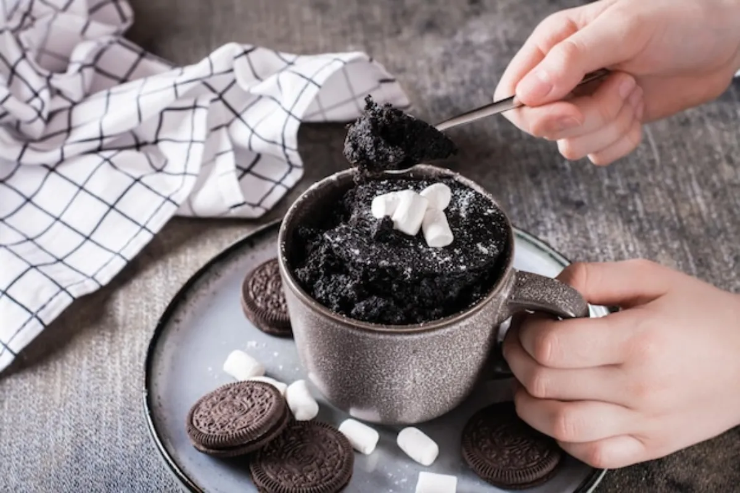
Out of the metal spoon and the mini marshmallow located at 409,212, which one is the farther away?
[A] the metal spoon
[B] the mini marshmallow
[A] the metal spoon
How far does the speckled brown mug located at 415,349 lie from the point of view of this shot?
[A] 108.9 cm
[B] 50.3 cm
[B] 50.3 cm
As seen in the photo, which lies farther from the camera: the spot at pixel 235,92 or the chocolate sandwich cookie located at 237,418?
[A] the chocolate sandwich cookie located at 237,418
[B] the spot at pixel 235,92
[B] the spot at pixel 235,92
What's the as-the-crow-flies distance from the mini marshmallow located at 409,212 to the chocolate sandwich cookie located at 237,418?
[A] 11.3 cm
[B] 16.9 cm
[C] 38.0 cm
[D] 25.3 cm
[A] 11.3 cm
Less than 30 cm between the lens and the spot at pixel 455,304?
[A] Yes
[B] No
[B] No
